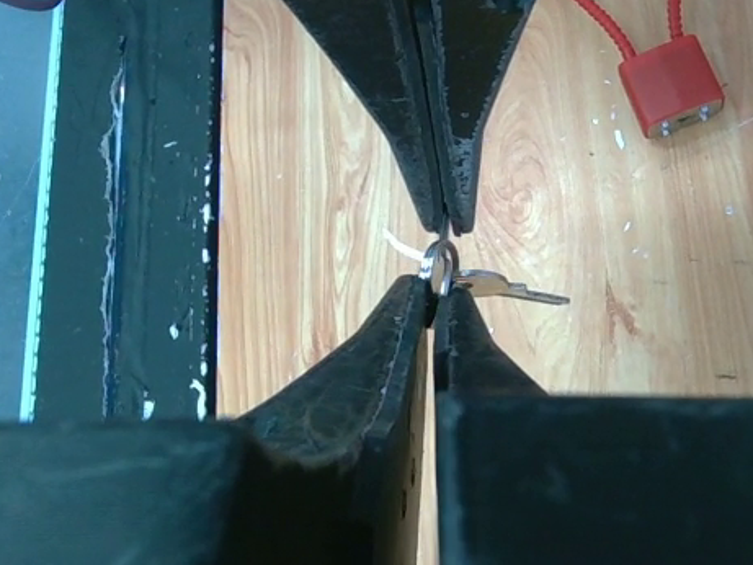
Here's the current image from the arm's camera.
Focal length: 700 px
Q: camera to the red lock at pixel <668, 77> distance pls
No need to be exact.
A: roughly 28 cm
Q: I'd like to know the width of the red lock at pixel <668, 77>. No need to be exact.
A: roughly 3 cm
